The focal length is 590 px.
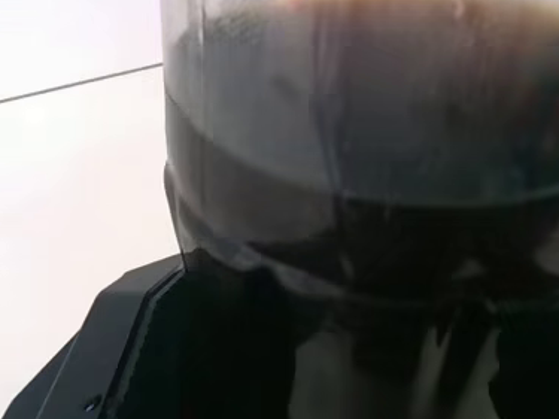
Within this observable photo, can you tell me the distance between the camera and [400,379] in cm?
6.8

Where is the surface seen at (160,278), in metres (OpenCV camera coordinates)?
(-0.016, 0.009, 0.078)

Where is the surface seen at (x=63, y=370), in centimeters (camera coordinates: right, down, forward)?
(-2.4, 1.8, 6.5)

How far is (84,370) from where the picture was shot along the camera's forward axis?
6.5 centimetres

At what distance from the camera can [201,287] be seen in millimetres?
75

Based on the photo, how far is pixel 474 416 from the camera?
7.3 cm

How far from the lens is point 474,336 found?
0.066 m

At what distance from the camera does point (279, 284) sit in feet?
0.220

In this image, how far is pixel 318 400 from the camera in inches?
2.77

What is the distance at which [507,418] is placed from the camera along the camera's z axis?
2.99 inches

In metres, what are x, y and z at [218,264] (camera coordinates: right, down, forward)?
(-0.007, 0.007, 0.072)

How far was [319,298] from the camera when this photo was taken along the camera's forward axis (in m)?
0.066
